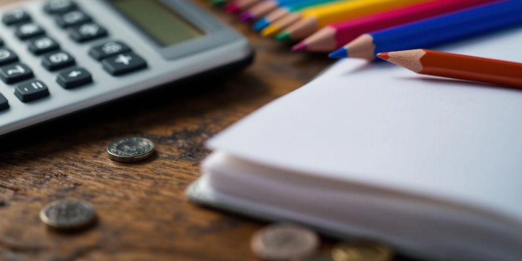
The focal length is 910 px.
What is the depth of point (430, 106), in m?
0.28
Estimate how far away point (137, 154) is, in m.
0.29
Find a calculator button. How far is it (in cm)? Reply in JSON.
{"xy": [124, 63], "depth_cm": 31.8}
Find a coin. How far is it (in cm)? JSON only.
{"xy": [68, 214], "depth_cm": 25.7}
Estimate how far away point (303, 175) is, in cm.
24.6
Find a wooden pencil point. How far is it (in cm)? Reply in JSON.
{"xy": [408, 59], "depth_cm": 28.8}
